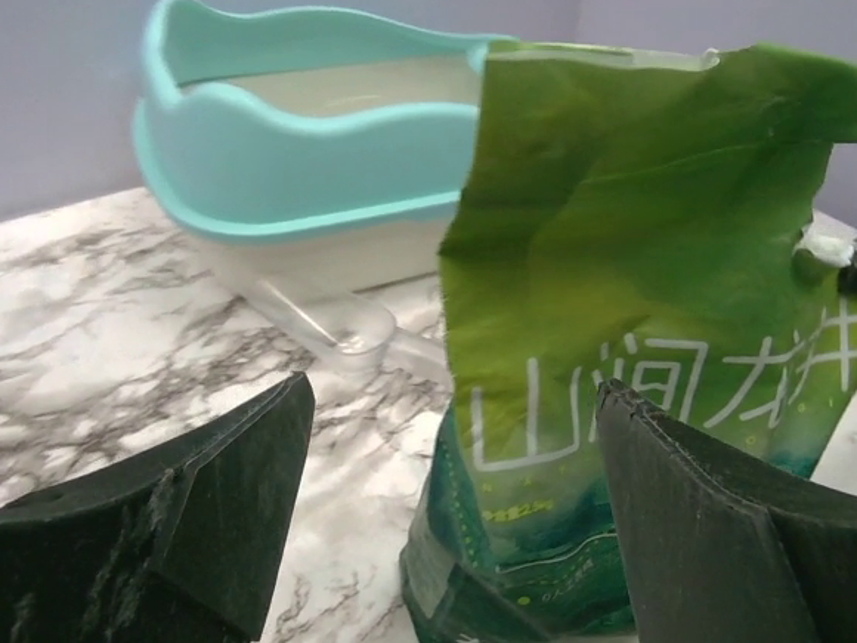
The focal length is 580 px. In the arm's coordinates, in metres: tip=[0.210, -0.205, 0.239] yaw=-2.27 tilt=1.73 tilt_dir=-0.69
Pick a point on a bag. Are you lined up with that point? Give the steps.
Bag: at (636, 315)
Where the gripper would land if lowered straight down: below the image
Gap right in the image ≈ 0.056 m
Gap up in the image ≈ 0.037 m
Image right, in the arm's axes = (cos(yaw), sin(yaw)) = (cos(-2.27), sin(-2.27)) = (-0.644, -0.765)
Image up, in the arm's axes = (-sin(yaw), cos(yaw)) = (0.765, -0.644)
Move = gap right × image right + gap up × image up = 0.056 × (-0.644, -0.765) + 0.037 × (0.765, -0.644) = (-0.008, -0.067) m
Goal = tip + move = (0.210, -0.205) + (-0.008, -0.067) = (0.202, -0.272) m
Length of the move = √((-0.008)² + (-0.067)²) = 0.067 m
Lined up (within 0.02 m)? 0.067 ≥ 0.02, so no
